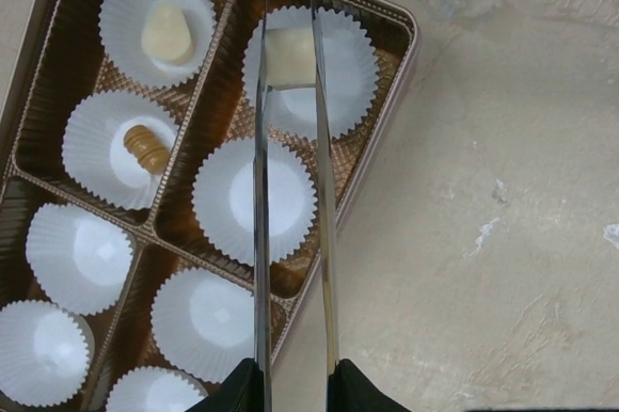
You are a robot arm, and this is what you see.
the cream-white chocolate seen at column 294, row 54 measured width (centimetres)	1.8
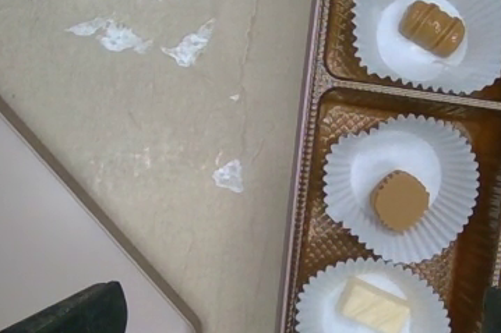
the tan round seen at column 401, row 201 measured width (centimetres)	2.9
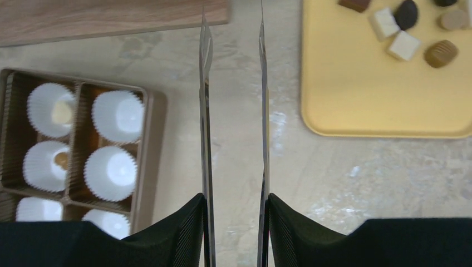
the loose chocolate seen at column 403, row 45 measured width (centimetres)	2.8
